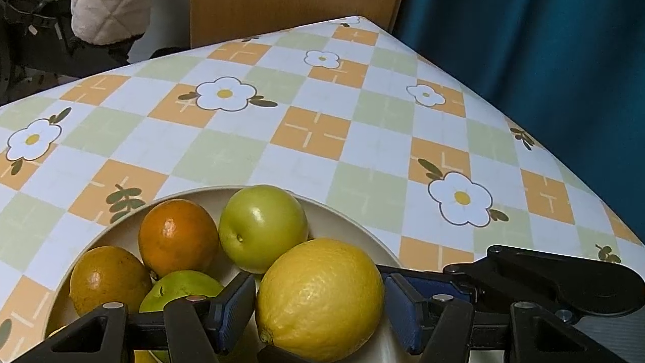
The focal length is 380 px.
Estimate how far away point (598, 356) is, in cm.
5.7
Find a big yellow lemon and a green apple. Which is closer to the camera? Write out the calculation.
Big yellow lemon: pixel (319, 300), depth ≈ 13.8 cm
Green apple: pixel (263, 220), depth ≈ 18.0 cm
Depths: 13.8 < 18.0
Answer: big yellow lemon
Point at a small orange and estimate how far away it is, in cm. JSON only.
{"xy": [176, 234], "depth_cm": 17.0}
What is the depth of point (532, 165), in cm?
32.4
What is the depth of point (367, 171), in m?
0.28
